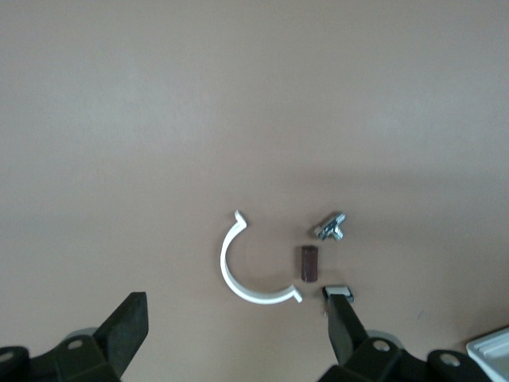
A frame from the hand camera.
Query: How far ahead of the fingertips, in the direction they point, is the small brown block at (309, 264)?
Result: 37.9 centimetres
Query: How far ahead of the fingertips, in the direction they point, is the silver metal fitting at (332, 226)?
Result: 38.0 centimetres
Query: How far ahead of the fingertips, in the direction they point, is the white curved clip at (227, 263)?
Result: 39.5 centimetres
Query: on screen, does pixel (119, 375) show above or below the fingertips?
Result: below
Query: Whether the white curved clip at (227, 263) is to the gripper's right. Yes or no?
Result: no
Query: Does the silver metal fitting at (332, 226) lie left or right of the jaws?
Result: right
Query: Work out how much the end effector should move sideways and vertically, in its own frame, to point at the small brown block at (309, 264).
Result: right by 10.4 centimetres, down by 9.7 centimetres
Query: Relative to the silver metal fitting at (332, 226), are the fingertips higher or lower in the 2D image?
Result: lower
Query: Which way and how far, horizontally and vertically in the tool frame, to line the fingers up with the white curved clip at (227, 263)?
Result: left by 4.5 centimetres, down by 10.0 centimetres
